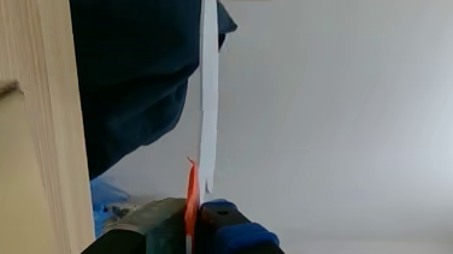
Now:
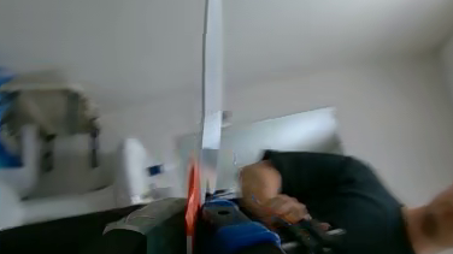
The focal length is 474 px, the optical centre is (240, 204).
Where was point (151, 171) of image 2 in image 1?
out of view
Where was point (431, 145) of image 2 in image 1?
out of view
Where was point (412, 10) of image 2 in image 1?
out of view
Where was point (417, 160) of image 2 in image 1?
out of view
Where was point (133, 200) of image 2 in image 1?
out of view
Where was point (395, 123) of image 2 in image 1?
out of view
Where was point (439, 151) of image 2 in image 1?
out of view
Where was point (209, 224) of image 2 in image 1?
on the gripper
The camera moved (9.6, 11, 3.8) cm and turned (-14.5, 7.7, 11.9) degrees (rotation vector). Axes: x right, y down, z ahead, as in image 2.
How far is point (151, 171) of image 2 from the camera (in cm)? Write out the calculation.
Same point in image 1: out of view, so can't triangulate
Estimated depth ≈ 252.2 cm
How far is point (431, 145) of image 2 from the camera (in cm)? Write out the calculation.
Same point in image 1: out of view, so can't triangulate
Estimated depth ≈ 248.2 cm
